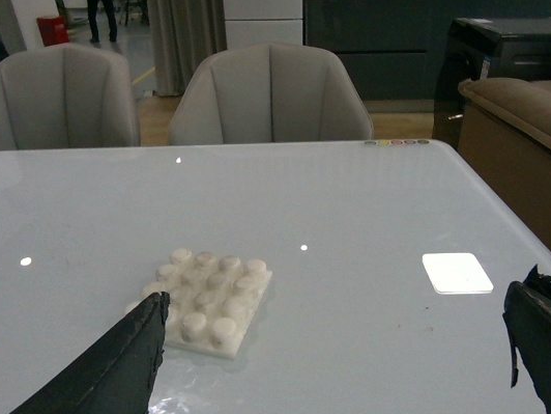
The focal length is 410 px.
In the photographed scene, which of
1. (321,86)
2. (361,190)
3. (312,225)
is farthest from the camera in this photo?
(321,86)

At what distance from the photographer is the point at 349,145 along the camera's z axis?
85.7 centimetres

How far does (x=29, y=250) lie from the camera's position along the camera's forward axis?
0.577 metres

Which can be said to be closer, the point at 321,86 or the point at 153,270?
the point at 153,270

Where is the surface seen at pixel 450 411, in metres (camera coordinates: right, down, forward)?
(0.151, 0.177, 0.353)

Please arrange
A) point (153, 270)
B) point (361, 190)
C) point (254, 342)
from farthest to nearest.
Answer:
1. point (361, 190)
2. point (153, 270)
3. point (254, 342)

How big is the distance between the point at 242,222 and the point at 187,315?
0.688 ft

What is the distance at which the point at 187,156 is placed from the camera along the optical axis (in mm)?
839

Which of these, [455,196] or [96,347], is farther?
[455,196]

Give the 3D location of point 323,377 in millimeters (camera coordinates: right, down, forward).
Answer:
(45, 160, 388)

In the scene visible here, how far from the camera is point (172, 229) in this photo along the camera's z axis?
61.1 centimetres

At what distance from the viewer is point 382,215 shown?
2.059ft

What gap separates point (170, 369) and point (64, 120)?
2.898 feet

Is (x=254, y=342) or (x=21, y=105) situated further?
(x=21, y=105)

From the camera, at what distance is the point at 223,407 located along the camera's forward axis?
1.195 feet

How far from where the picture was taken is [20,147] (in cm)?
108.4

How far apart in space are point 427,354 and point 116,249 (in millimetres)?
414

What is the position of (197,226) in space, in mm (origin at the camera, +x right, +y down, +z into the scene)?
(-116, 29, 617)

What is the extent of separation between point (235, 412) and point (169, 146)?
63.2 centimetres

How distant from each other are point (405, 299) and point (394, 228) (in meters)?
0.146

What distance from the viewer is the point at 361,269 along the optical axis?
520 mm

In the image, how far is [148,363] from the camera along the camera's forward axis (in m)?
0.090

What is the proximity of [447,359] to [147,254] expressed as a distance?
38.5cm
